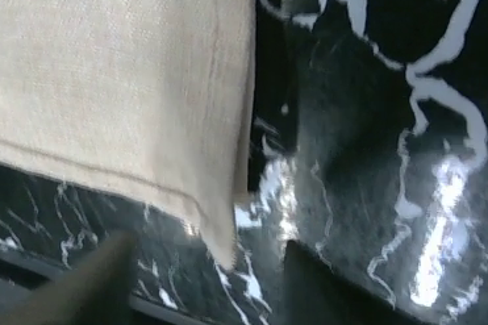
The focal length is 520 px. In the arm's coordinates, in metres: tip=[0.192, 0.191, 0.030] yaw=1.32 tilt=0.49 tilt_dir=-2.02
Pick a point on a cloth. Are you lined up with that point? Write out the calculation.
Cloth: pixel (40, 16)
Where the gripper would land: (228, 211)
Error right in the image ≈ -0.062 m
Error up in the image ≈ 0.049 m
Image right, in the arm's axes = (cos(yaw), sin(yaw)) = (cos(1.32), sin(1.32)) = (0.248, 0.969)
Image up, in the arm's axes = (-sin(yaw), cos(yaw)) = (-0.969, 0.248)
Move = error right · image right + error up · image up = -0.062 · (0.248, 0.969) + 0.049 · (-0.969, 0.248) = (-0.063, -0.048) m
Target = tip + move = (0.192, 0.191) + (-0.063, -0.048) = (0.129, 0.143) m
Distance to move = √((-0.063)² + (-0.048)²) = 0.079 m
Lined up (within 0.02 m)? 0.079 ≥ 0.02, so no
